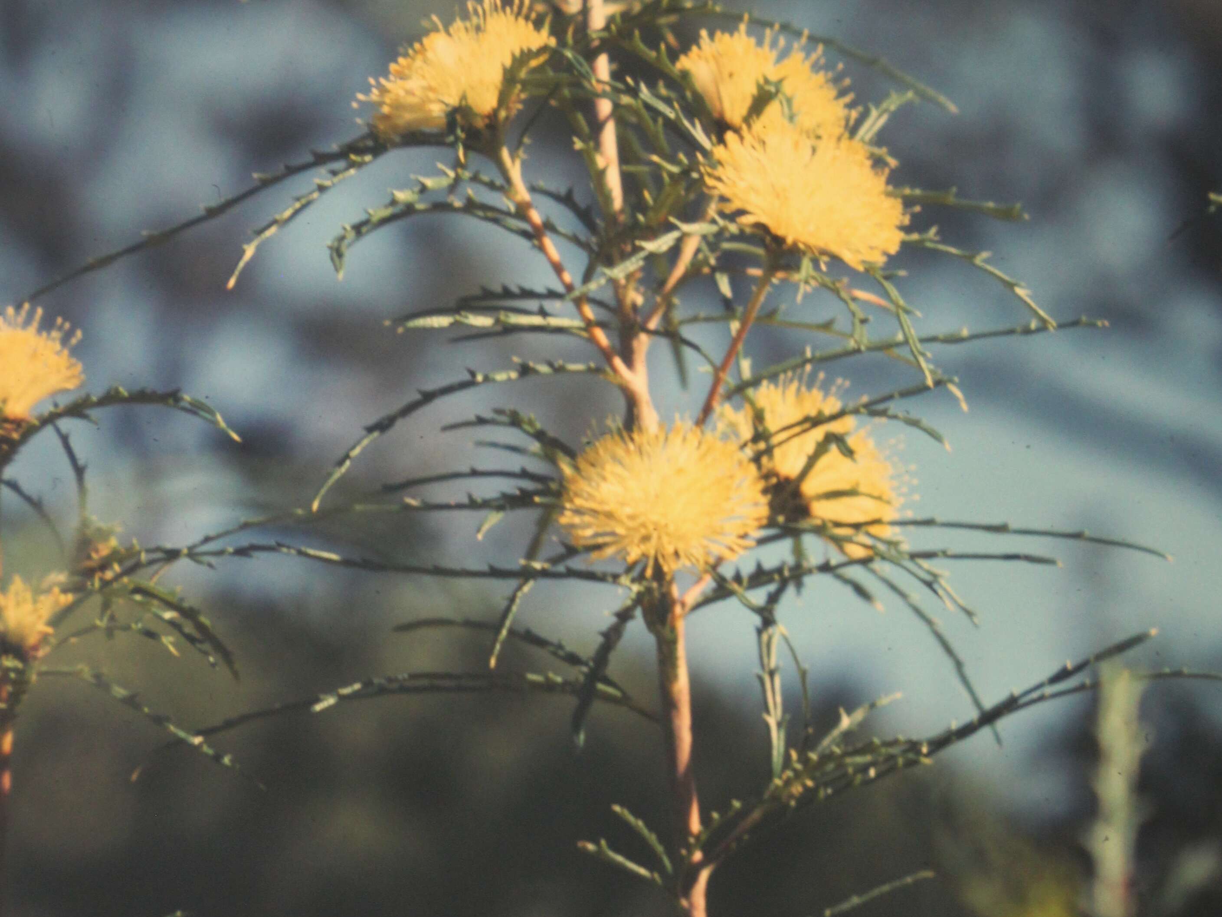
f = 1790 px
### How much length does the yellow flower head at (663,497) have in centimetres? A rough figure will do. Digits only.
4

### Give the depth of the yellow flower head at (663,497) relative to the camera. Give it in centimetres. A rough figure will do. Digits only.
36

